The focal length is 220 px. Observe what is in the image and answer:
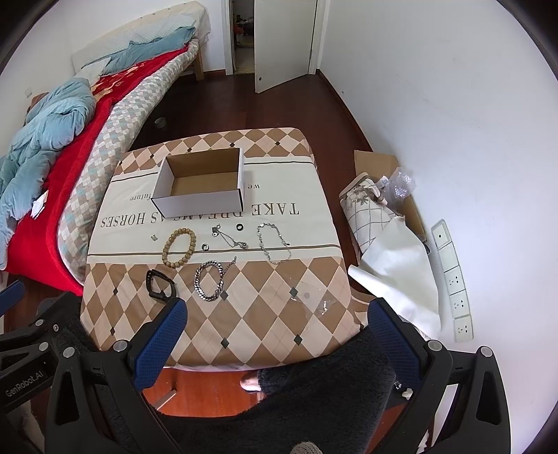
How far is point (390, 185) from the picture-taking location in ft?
2.715

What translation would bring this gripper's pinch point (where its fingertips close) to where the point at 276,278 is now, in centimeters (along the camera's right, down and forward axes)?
(-0.2, 3.6, 24.7)

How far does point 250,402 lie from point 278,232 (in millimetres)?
637

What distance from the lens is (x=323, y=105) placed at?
145.7cm

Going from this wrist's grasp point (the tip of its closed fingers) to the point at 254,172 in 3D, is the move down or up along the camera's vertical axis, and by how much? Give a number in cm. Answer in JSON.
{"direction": "up", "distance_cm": 18.9}

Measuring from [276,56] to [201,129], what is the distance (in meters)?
0.921

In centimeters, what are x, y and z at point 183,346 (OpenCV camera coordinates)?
(-16.1, 18.6, 31.1)

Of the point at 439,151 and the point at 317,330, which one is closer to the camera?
the point at 317,330

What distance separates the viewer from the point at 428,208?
70.3cm

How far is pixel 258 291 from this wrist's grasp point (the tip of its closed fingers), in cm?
24.5

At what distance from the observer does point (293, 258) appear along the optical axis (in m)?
0.396

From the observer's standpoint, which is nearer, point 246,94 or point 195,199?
point 195,199

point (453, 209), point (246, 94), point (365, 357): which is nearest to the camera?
point (365, 357)

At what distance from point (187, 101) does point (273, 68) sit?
793 millimetres

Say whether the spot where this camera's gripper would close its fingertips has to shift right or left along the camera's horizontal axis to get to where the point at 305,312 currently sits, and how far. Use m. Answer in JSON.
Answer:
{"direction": "right", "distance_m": 0.047}

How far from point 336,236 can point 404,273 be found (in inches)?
15.96

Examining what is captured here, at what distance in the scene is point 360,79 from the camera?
104.7 centimetres

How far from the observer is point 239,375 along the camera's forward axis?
2.130 ft

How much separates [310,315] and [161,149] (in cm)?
58.0

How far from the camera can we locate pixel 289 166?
0.502 m

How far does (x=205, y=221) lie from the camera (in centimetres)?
42.3

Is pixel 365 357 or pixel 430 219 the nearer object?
pixel 365 357

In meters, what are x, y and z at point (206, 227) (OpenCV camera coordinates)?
(-0.141, -0.020, 0.417)

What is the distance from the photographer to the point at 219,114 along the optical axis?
1346mm

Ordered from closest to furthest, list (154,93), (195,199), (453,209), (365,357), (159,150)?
(365,357)
(195,199)
(159,150)
(453,209)
(154,93)

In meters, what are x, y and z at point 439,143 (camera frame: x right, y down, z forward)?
(0.605, -0.353, 0.574)

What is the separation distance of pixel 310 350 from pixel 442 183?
73.4cm
